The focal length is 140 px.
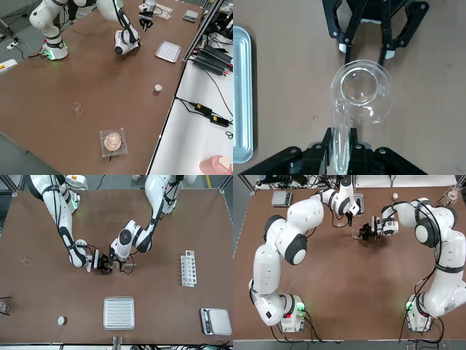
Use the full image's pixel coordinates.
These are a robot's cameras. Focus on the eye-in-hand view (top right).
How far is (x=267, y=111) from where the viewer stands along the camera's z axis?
0.28 metres

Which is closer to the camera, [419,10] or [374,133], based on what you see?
[419,10]

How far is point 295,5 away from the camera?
10.08 inches

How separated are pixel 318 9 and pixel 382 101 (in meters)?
0.21

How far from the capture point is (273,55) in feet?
0.87

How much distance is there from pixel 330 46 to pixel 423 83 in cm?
18.6

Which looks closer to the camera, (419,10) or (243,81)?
(419,10)

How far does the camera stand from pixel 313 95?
27.1 cm

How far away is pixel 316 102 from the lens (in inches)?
10.71

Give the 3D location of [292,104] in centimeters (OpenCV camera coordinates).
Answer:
(-11.1, 2.9, 27.4)

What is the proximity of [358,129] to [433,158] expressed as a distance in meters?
0.16

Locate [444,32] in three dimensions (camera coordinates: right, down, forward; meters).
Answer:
(0.171, -0.103, 0.254)

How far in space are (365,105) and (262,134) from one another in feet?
0.70

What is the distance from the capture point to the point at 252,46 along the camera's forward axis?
0.26 metres

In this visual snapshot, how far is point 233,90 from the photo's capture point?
269mm

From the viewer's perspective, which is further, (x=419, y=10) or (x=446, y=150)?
(x=446, y=150)

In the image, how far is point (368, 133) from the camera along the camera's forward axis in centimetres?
27.5
